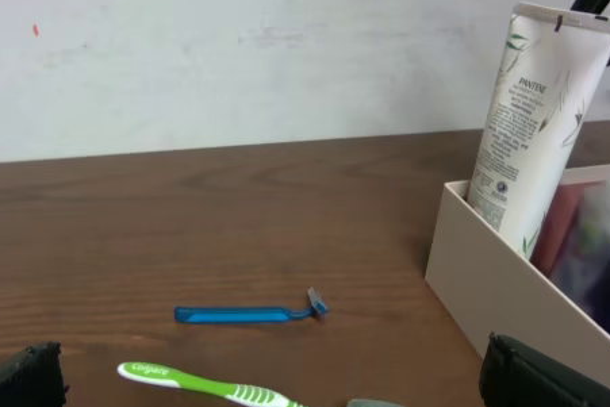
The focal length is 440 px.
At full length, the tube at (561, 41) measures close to 12.9 cm.
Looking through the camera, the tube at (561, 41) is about 23.3 cm away.
